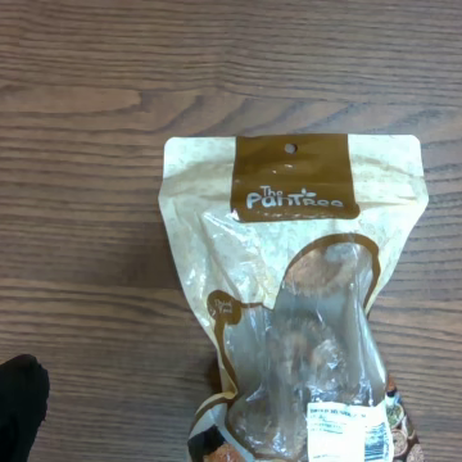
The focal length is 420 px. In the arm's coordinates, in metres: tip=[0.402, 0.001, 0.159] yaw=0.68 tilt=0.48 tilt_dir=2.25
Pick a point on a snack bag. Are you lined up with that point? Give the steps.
Snack bag: pixel (293, 209)
Spot straight below the gripper: (264, 298)
Error right in the image ≈ 0.015 m
Error up in the image ≈ 0.048 m
Image right, in the arm's axes = (cos(yaw), sin(yaw)) = (cos(0.68), sin(0.68)) = (0.778, 0.629)
Image up, in the arm's axes = (-sin(yaw), cos(yaw)) = (-0.629, 0.778)
Move = error right * image right + error up * image up = 0.015 * (0.778, 0.629) + 0.048 * (-0.629, 0.778) = (-0.019, 0.047) m
New position = tip + move = (0.402, 0.001) + (-0.019, 0.047) = (0.383, 0.048) m
Distance to move = sqrt((-0.019)^2 + 0.047^2) = 0.051 m
Lined up (within 0.02 m)? 0.051 >= 0.02, so no
